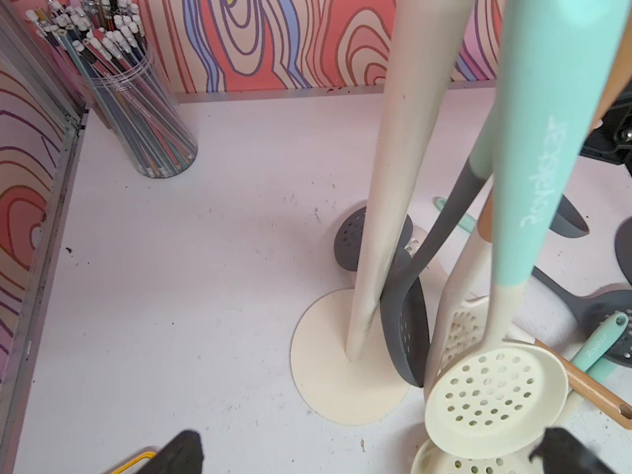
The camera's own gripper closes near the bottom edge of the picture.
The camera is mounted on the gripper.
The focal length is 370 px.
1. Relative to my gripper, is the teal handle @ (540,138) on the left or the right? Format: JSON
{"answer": "right"}
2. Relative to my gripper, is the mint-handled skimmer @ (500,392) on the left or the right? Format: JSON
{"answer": "right"}
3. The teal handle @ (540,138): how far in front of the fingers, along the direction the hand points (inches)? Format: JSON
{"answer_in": 0.5}
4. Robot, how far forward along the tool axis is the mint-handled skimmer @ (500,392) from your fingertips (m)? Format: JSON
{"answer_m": 0.120}
